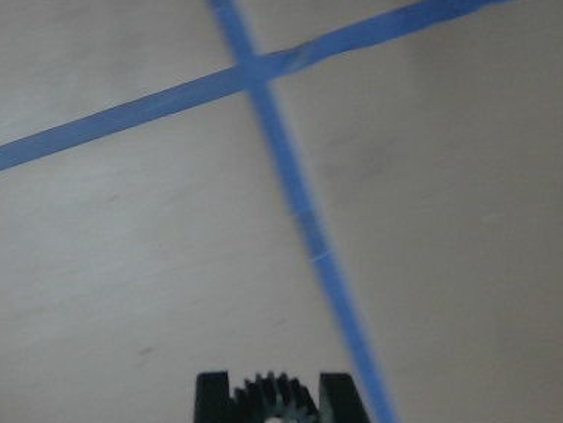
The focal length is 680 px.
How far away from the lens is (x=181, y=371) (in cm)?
32.6

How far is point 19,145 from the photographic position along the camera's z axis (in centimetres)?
27.0

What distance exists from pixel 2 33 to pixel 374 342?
8.09 inches

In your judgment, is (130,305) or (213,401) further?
(130,305)

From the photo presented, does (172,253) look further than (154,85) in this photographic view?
Yes

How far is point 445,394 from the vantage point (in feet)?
1.085

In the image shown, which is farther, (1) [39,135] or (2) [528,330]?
(2) [528,330]

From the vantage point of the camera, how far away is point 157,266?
0.298 metres

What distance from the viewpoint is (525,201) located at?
28.2cm

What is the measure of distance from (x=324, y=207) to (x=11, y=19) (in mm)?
143

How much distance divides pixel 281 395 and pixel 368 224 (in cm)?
14.0

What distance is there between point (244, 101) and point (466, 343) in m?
0.150

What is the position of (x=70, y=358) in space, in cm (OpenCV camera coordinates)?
(-10.0, 7.0, 32.3)

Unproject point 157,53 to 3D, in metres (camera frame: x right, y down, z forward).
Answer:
(-0.047, -0.059, 0.252)

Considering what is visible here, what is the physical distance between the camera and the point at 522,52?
0.253 metres

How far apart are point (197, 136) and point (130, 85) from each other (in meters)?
0.033

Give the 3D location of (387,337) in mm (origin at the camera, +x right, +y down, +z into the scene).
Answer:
(47, 56, 315)

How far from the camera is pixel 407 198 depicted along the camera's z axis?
0.924 ft

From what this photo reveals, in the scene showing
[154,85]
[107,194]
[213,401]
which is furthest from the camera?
[107,194]

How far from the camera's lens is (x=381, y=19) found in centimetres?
24.6

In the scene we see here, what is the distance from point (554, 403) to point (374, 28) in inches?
7.81

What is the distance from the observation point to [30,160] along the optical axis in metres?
0.273

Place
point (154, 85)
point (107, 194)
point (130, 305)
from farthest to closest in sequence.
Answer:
point (130, 305) > point (107, 194) > point (154, 85)
